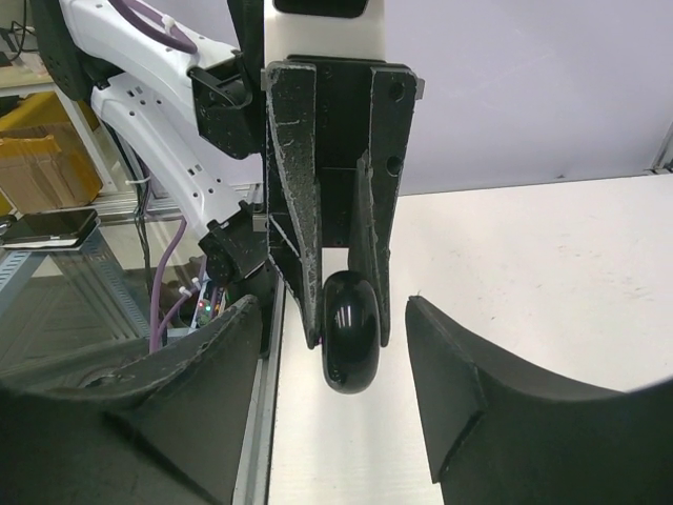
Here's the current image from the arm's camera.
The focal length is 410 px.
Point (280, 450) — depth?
0.420 metres.
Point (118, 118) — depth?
0.438 metres.
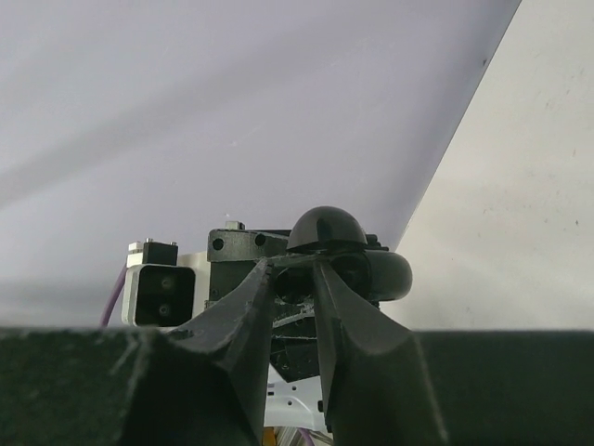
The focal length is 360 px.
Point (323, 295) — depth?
0.111 metres.
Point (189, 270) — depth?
0.256 metres.
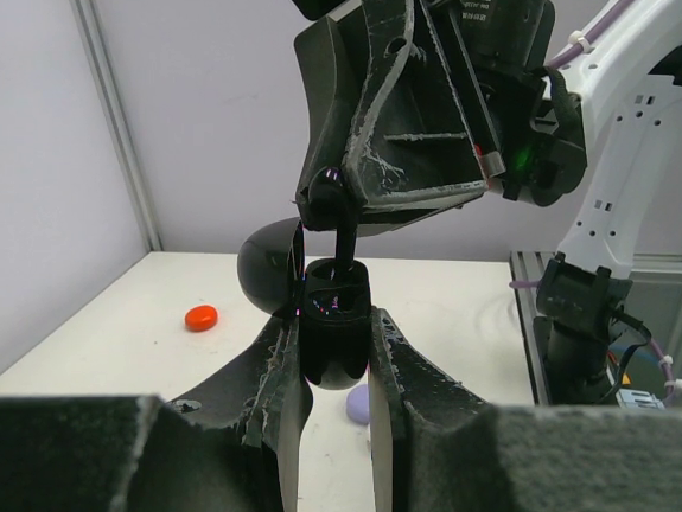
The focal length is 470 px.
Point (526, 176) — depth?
0.303 metres.
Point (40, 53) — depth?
0.714 metres.
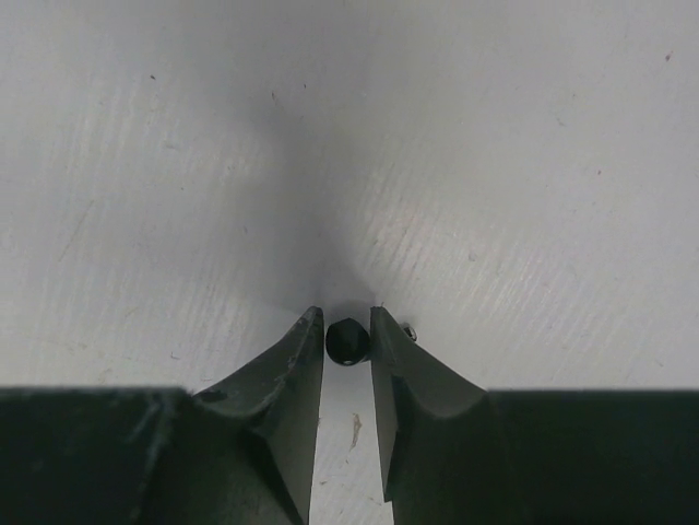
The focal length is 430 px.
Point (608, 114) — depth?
0.146 metres.
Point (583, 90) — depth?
0.142 metres.
